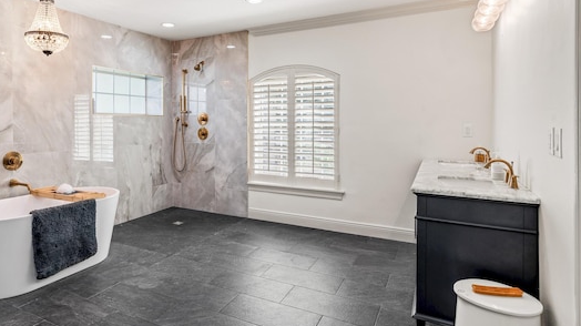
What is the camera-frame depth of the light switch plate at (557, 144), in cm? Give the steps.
Opposite edges: (557, 128), (557, 157)
True size across the view ≈ 12.1 cm
Size in the image = 157 − 128 = 29 px
Focal length ≈ 370 px
Depth = focal length × true size / size in the image = 370 × 12.1 / 29 = 154.4 cm
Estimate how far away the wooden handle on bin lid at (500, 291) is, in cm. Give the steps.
Opposite edges: (472, 289), (523, 292)
True size across the view ≈ 24.3 cm
Size in the image = √((523 − 472)² + (292 − 289)²) = 51 px
Depth = focal length × true size / size in the image = 370 × 24.3 / 51 = 176.3 cm
